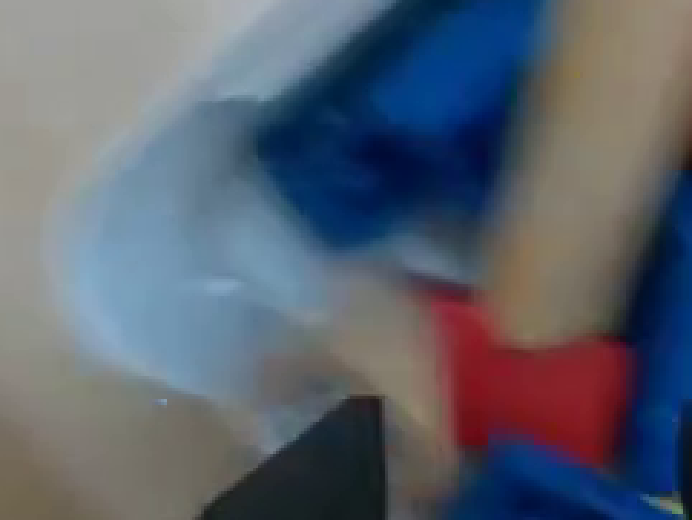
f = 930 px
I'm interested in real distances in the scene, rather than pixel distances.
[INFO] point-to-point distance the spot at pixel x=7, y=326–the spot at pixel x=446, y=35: 129 mm
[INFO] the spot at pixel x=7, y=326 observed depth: 232 mm
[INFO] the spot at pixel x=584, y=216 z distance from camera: 169 mm
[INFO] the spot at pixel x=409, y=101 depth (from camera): 169 mm
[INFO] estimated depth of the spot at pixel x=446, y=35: 169 mm
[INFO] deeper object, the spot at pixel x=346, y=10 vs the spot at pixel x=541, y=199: the spot at pixel x=346, y=10
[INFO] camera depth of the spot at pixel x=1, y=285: 231 mm
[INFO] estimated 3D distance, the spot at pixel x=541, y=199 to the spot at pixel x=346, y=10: 74 mm
